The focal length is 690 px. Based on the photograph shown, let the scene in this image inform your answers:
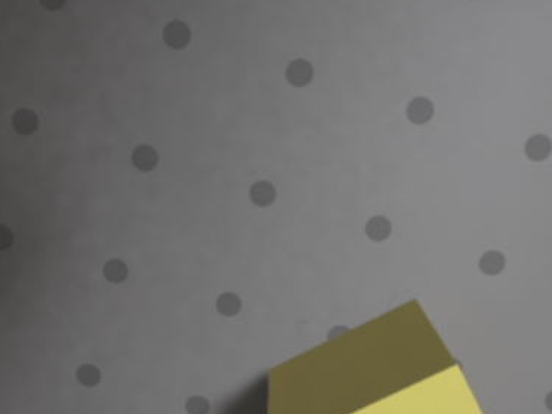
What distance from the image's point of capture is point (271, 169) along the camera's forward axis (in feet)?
0.501

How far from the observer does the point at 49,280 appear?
15.7cm

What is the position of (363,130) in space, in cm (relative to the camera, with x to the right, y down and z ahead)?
(1.9, -1.6, 15.1)

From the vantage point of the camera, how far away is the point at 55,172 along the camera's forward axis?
153 millimetres

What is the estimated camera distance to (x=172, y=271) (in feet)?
0.515

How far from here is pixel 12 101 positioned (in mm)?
150

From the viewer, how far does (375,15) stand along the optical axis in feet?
0.483

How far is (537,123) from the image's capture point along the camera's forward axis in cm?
15.1

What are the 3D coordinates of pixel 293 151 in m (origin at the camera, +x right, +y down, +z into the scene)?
(0.004, -0.012, 0.152)

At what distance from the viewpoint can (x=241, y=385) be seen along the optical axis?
0.162 metres

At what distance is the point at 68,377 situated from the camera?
0.531ft
